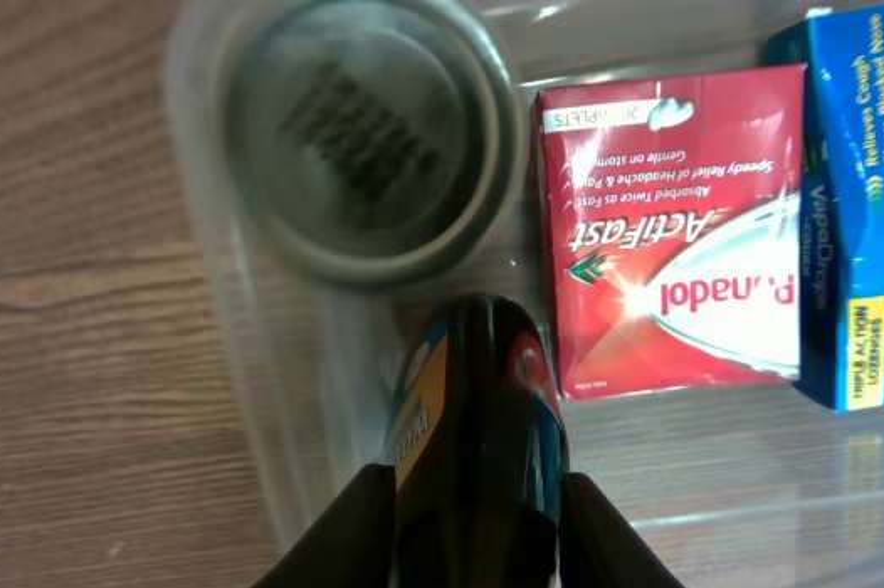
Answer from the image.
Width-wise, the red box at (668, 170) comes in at 7.1 centimeters.
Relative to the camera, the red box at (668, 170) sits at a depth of 15.1 centimeters.
